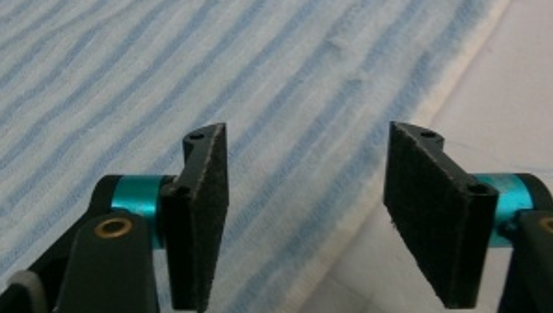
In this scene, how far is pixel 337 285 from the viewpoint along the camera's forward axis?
12.1 cm

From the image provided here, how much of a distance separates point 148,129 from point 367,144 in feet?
0.270

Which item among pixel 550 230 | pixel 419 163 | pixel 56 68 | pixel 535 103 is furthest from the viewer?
pixel 56 68

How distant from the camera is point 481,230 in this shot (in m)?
0.071

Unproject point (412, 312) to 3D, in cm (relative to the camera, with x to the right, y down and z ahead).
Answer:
(3.8, 4.3, 11.5)

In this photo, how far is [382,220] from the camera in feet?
0.420

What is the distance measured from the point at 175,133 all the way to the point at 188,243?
0.086 meters

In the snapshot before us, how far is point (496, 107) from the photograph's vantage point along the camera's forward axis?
14.1 cm

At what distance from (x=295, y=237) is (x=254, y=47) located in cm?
8.2

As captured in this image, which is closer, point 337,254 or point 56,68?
point 337,254

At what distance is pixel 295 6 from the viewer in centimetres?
17.5

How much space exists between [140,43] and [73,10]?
0.048 m

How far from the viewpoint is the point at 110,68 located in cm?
17.1

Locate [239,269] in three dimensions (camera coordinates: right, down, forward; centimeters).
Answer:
(-1.2, 3.5, 12.6)

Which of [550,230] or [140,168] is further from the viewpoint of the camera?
[140,168]

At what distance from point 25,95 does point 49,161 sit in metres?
0.039

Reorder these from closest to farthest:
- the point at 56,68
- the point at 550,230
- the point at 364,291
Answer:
1. the point at 550,230
2. the point at 364,291
3. the point at 56,68

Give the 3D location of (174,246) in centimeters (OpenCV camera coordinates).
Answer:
(-1.9, 1.6, 7.3)

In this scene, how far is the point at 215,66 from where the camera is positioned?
165 mm

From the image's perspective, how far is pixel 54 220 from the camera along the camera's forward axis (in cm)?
14.1

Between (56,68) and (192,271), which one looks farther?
(56,68)

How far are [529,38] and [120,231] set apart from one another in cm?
16.0

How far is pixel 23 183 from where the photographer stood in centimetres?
14.9
